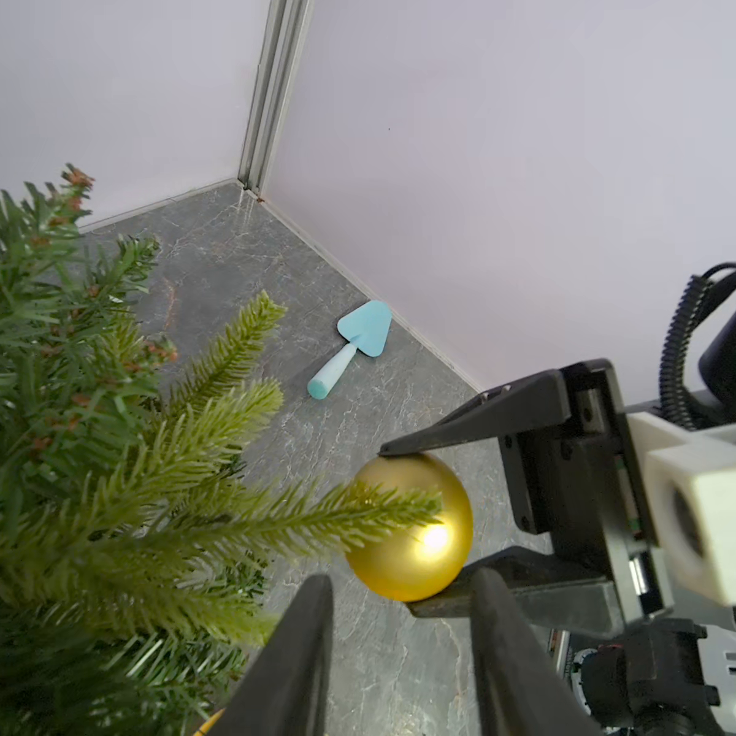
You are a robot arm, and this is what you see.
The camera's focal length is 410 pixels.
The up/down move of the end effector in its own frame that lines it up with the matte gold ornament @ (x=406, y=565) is 0.033 meters down.
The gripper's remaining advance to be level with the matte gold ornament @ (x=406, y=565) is 0.034 meters.
